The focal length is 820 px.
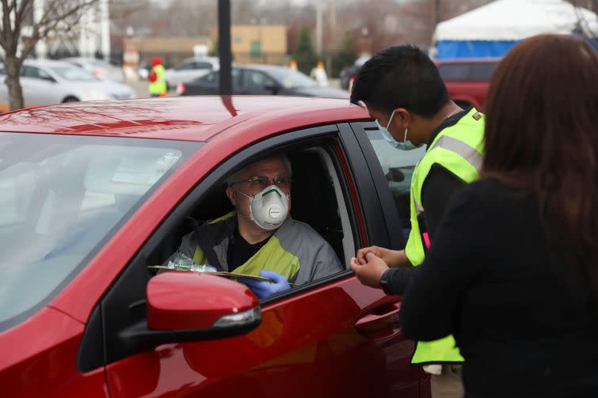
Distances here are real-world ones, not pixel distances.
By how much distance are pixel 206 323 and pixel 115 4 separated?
1025 cm

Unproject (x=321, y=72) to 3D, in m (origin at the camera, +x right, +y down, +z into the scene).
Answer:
(0.87, -4.98, 32.05)

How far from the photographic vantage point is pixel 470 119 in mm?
2400

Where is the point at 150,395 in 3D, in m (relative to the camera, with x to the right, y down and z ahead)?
(-0.36, 0.47, 1.95)

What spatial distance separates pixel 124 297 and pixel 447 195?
0.87 meters

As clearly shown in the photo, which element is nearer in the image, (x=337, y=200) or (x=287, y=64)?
(x=337, y=200)

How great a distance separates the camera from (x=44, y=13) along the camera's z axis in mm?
9450

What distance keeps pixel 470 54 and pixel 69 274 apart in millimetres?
22640

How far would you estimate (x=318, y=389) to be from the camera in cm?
239

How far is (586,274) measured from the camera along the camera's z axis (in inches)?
60.6

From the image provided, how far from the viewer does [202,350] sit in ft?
6.83

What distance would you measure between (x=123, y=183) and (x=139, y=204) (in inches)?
8.6

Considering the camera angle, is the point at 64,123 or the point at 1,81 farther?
the point at 1,81

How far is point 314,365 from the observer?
2.39 m

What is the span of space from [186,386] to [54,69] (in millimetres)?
21017

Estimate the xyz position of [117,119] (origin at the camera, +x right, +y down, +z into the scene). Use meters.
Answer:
(-0.61, -0.27, 2.74)

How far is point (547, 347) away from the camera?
1579 millimetres

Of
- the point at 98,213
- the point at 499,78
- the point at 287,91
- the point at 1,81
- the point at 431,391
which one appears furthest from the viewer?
the point at 1,81

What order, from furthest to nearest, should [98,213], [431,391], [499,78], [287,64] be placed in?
[287,64] → [431,391] → [98,213] → [499,78]

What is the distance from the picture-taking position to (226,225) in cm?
319

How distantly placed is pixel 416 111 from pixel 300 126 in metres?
0.47

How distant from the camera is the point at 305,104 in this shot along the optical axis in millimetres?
3046

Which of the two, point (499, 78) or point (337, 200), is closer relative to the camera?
point (499, 78)
